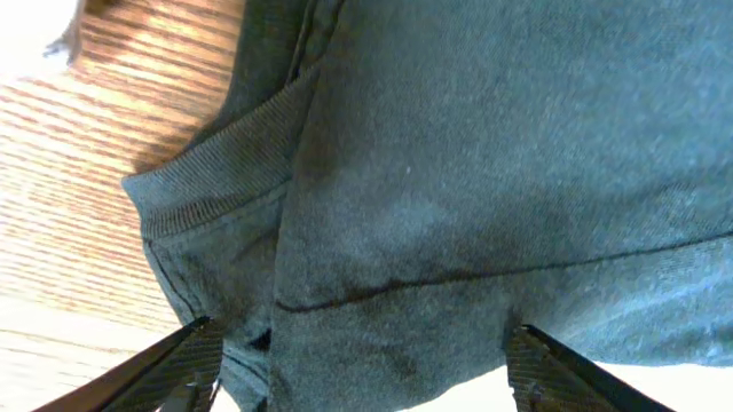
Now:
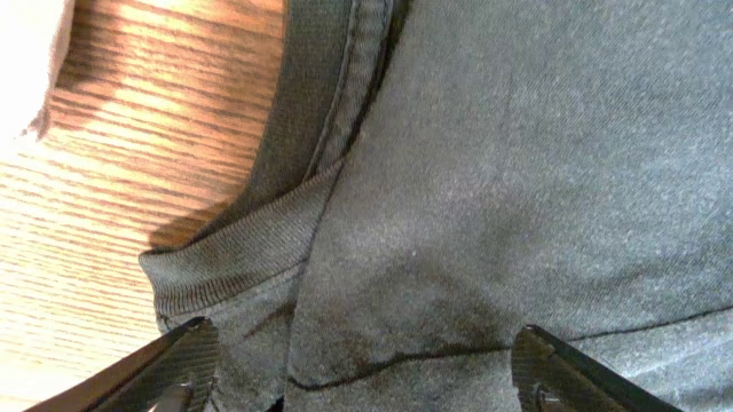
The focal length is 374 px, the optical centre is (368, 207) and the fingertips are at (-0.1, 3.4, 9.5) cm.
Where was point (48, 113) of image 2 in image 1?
[79, 42]
